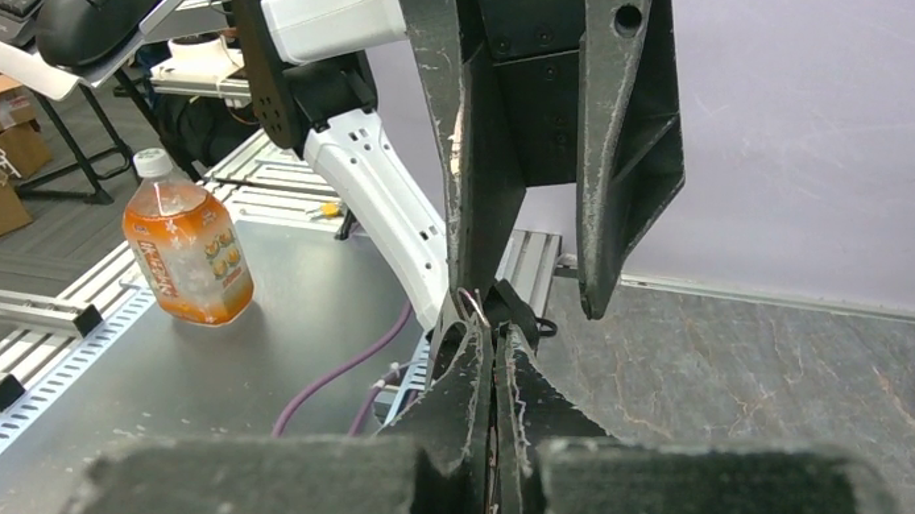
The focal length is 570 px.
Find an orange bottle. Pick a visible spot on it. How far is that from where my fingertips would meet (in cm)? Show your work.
Where the fingertips would meet: at (496, 336), depth ≈ 15.0 cm
Orange bottle: at (181, 233), depth ≈ 56.4 cm
Forward = object depth − fingertip depth = 56.4 − 15.0 = 41.4 cm
Right of the fingertips ≈ -31.8 cm
Down from the fingertips ≈ -5.5 cm
Distance = √(forward² + right² + down²) = √(41.4² + (-31.8)² + (-5.5)²) = 52.5 cm
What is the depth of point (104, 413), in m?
0.558
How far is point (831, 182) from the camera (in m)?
0.669
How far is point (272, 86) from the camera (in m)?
0.449
